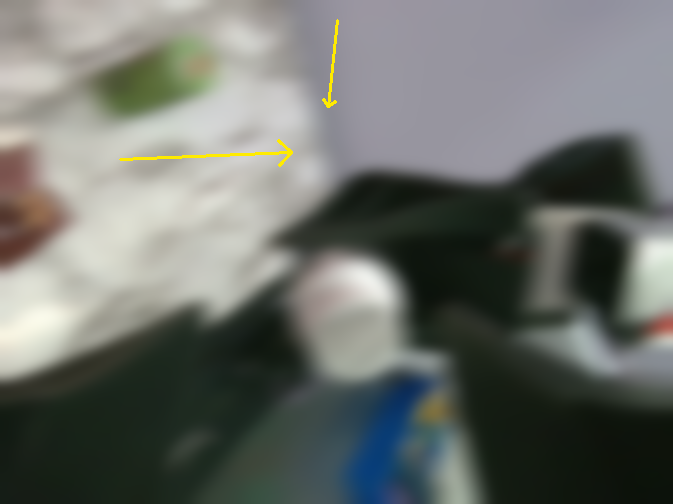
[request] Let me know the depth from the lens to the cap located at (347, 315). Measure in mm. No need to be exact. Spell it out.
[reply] One hundred sixty-one millimetres.
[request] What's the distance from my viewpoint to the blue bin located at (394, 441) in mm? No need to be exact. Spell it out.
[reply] Eight hundred one millimetres.
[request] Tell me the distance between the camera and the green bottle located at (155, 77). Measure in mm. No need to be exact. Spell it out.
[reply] Three hundred forty-six millimetres.
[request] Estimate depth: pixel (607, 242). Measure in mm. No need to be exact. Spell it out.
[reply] One hundred eighty-three millimetres.
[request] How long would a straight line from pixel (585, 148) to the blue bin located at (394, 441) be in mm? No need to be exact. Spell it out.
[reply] Six hundred ninety-one millimetres.
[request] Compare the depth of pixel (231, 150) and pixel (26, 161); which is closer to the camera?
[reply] Pixel (26, 161).
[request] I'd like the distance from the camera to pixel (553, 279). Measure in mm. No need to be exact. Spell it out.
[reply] Two hundred sixteen millimetres.
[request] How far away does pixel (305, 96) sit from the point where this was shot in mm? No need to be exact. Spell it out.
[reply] Seven hundred seven millimetres.
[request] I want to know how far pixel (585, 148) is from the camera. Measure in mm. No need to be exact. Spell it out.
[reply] Two hundred sixty-three millimetres.
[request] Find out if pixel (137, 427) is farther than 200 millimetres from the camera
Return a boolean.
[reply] False
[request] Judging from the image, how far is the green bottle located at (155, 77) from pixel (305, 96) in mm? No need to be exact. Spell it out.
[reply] Three hundred ninety-four millimetres.
